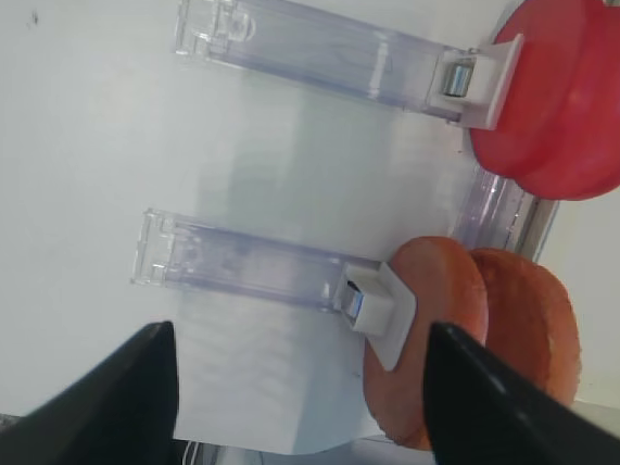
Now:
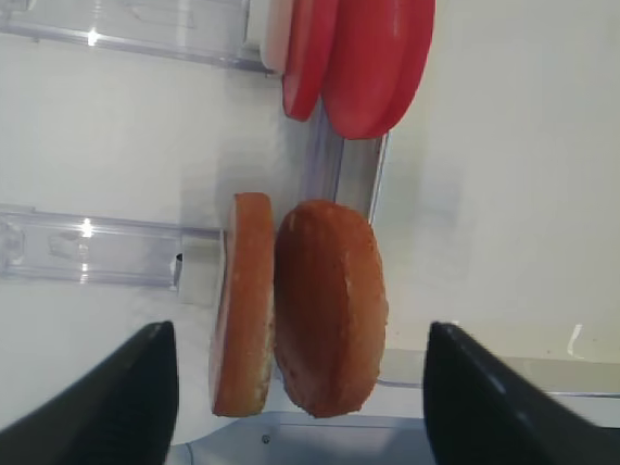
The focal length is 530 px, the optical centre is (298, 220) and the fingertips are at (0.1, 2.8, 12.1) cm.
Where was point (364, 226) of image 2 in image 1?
[558, 285]
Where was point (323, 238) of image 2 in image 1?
[515, 290]
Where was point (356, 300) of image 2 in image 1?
[557, 358]
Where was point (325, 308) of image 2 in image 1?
[511, 357]
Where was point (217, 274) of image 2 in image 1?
[396, 309]
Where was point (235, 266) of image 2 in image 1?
[452, 313]
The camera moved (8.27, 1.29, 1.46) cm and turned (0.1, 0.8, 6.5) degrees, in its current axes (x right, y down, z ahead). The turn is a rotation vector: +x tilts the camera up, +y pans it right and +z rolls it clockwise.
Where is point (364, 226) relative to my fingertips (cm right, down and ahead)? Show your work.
In image 1: (558, 285)
Lens distortion: small
Corrected for the turn = (558, 285) rotated by (-0.1, -0.8, -6.5) degrees = (555, 256)
Parallax in x = 555 - 364 = 191 px
Pixels from centre = 555 - 298 = 257 px
Depth = (focal length * move right - pixels from centre * move ahead) / parallax = (530 * 8.27 - 257 * 1.46) / 191 = (4383.1 - 375.22) / 191 = 4007.88 / 191 = 21.0 cm
Right of the camera = (x - centre x) * depth / focal length = (364 - 298) * 21.0 / 530 = 2.6 cm
Down from the camera = (y - centre y) * depth / focal length = (226 - 220) * 21.0 / 530 = 0.2 cm
Offset = (right, down, depth) - fingertips = (2.6, 0.2, 21.0) - (0.1, 2.8, 12.1) = (2.5, -2.6, 8.9) cm
If I closed now, would that point be between the fingertips? no
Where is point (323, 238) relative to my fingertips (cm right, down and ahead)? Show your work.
In image 1: (515, 290)
Lens distortion: small
Corrected for the turn = (515, 290) rotated by (-0.1, -0.8, -6.5) degrees = (513, 266)
Parallax in x = 513 - 323 = 190 px
Pixels from centre = 513 - 298 = 215 px
Depth = (focal length * move right - pixels from centre * move ahead) / parallax = (530 * 8.27 - 215 * 1.46) / 190 = (4383.1 - 313.9) / 190 = 4069.2 / 190 = 21.4 cm
Right of the camera = (x - centre x) * depth / focal length = (323 - 298) * 21.4 / 530 = 1.0 cm
Down from the camera = (y - centre y) * depth / focal length = (238 - 220) * 21.4 / 530 = 0.7 cm
Offset = (right, down, depth) - fingertips = (1.0, 0.7, 21.4) - (0.1, 2.8, 12.1) = (0.9, -2.1, 9.3) cm
If I closed now, would that point be between the fingertips? no
